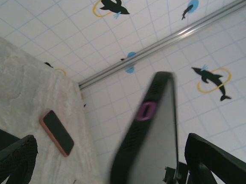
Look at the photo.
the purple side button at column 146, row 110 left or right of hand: right
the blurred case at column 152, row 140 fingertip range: 3 centimeters
